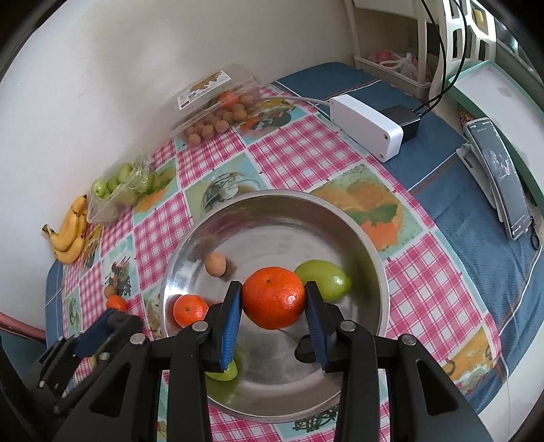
Pixel <275, 80> is at a depth of 0.40 m.
Of pixel <244, 360> and pixel <143, 261>, the more distant from the viewpoint is pixel <143, 261>.
The image puts pixel <350, 110> at a depth of 0.23 m.
The estimated depth of pixel <203, 61> from the camera is 0.31 m.
